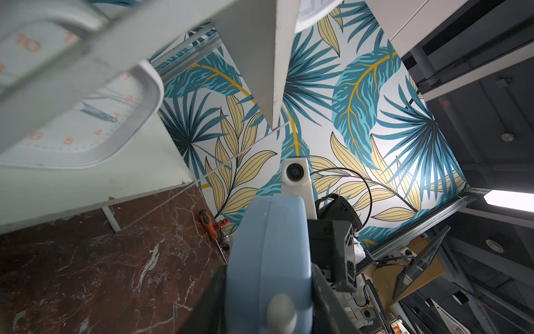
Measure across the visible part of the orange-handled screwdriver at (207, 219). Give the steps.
Physical span ≈ 9.8 cm
Edges: (201, 210), (217, 236)
Span in pixels = √((217 − 201)² + (236 − 210)²) = 31 px
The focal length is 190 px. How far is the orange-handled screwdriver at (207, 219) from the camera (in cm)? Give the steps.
Distance from the camera = focal length × physical span / span in pixels = 190 × 9.8 / 31 = 60.1 cm
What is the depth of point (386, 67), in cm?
74.4
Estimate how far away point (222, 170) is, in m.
0.78
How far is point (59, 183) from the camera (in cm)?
12.9
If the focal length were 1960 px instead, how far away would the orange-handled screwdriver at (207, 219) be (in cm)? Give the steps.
Distance from the camera = focal length × physical span / span in pixels = 1960 × 9.8 / 31 = 619.6 cm
